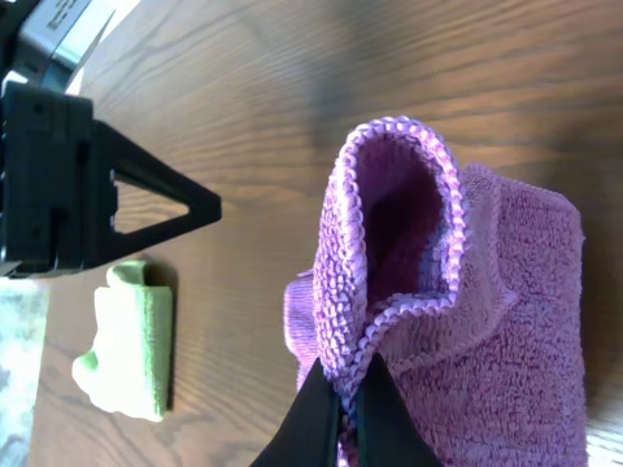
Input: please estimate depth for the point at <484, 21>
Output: About 0.222 meters
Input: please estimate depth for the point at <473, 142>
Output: About 0.219 meters
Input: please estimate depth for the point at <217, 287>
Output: About 0.387 meters
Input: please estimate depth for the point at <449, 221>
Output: About 0.083 meters
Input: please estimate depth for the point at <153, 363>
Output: About 0.414 meters
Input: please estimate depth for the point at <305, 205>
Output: About 0.312 meters
